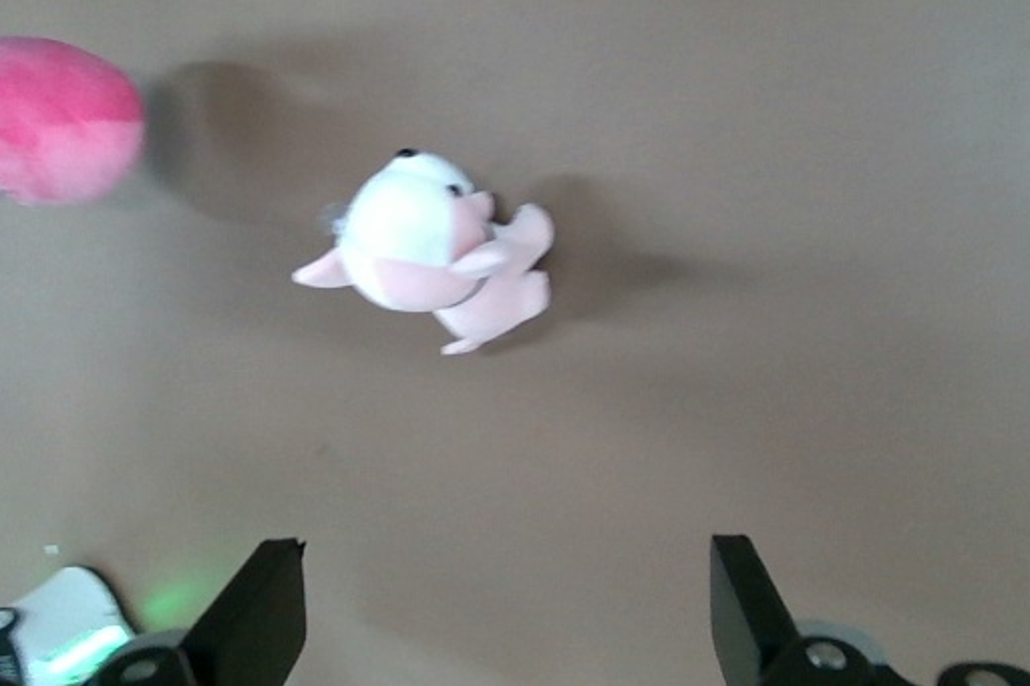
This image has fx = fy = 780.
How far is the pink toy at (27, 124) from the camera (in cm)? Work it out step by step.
True size ≈ 14.8 cm
Endpoints: (27, 39), (27, 202)
Size in pixels = 202 − 39 = 163 px
Distance from the camera = focal length × true size ÷ size in pixels = 780 × 14.8 ÷ 163 = 70.8 cm
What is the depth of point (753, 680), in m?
0.12
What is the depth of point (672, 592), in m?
0.64
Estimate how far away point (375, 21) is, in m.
0.70
